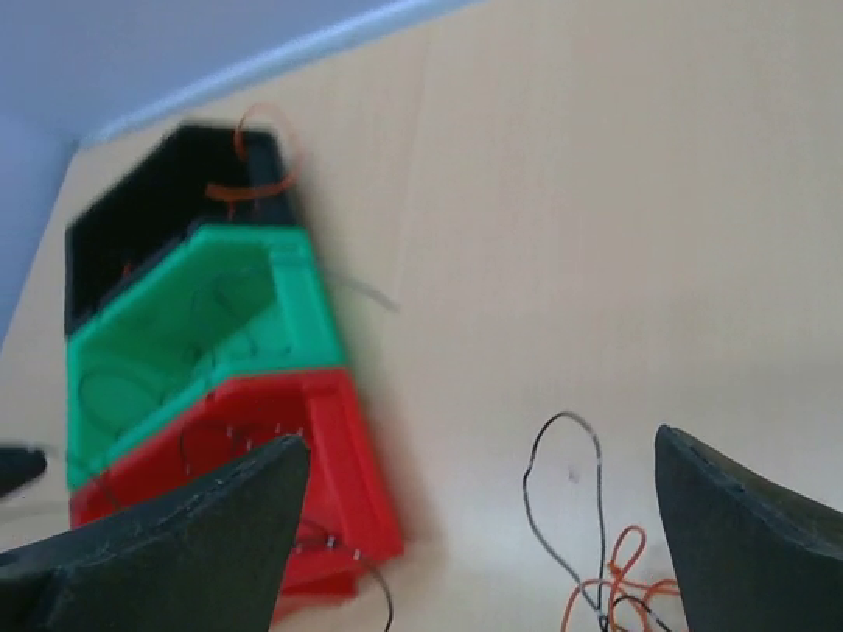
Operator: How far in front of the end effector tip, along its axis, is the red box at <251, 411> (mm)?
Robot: 126 millimeters
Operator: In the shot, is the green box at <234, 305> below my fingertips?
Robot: no
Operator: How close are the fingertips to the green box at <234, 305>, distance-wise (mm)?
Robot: 357 millimeters
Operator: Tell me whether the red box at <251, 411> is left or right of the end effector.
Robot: left
